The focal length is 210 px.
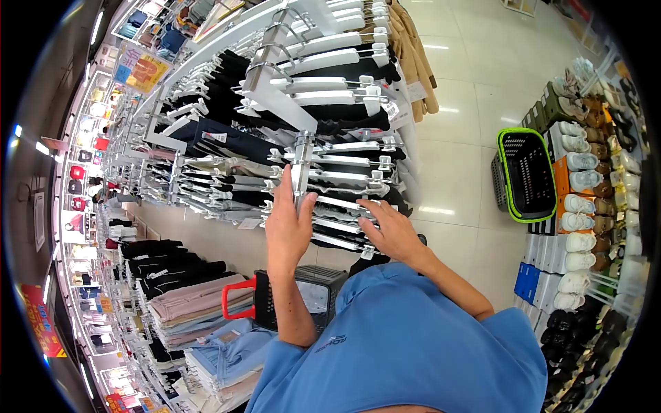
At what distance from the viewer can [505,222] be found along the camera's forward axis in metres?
1.181

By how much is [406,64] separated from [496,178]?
3.755 ft

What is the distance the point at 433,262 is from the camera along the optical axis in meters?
0.355

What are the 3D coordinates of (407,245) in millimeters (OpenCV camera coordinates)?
(138, 68, 365)

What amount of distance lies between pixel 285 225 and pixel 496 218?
1.556 meters

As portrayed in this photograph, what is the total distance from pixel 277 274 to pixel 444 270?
300 mm

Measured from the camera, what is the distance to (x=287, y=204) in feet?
1.077

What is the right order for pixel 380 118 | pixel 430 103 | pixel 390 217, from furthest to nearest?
pixel 430 103
pixel 390 217
pixel 380 118

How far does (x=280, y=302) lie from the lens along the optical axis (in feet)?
1.087

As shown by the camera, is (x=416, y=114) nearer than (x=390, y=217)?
No

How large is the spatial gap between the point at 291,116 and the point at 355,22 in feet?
0.789

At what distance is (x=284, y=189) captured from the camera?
0.342m

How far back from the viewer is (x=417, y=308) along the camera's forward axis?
312mm

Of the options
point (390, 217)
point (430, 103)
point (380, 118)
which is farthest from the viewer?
point (430, 103)

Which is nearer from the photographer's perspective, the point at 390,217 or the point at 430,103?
the point at 390,217

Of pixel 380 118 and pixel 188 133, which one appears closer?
pixel 380 118

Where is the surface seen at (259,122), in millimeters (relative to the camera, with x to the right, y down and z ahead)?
(-160, -190, 424)

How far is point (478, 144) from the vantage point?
4.149 ft

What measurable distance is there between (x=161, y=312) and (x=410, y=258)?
140.5 centimetres

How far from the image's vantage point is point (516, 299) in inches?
39.71

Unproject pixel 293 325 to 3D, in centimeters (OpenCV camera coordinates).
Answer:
(-7.3, 22.1, 35.0)

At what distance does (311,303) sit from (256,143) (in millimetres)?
1156

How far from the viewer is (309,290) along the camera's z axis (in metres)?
1.409
